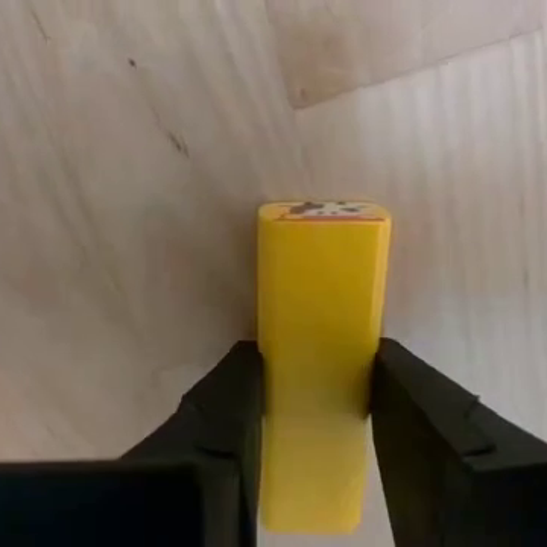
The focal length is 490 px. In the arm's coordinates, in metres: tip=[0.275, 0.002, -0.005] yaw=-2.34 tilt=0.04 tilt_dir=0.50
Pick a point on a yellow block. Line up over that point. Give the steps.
Yellow block: at (322, 304)
Where the gripper would land: (317, 359)
Offset right in the image ~ 0.000 m
Offset up in the image ~ 0.020 m
Image right, in the arm's axes = (cos(yaw), sin(yaw)) = (cos(-2.34), sin(-2.34)) = (-0.696, -0.718)
Image up, in the arm's axes = (-sin(yaw), cos(yaw)) = (0.718, -0.696)
Move = offset right * image right + offset up * image up = 0.000 * (-0.696, -0.718) + 0.020 * (0.718, -0.696) = (0.014, -0.014) m
New position = tip + move = (0.275, 0.002) + (0.014, -0.014) = (0.289, -0.012) m
Distance to move = sqrt(0.014**2 + (-0.014)**2) = 0.01980 m
Lined up already (within 0.02 m)? 0.01980 < 0.02, so yes
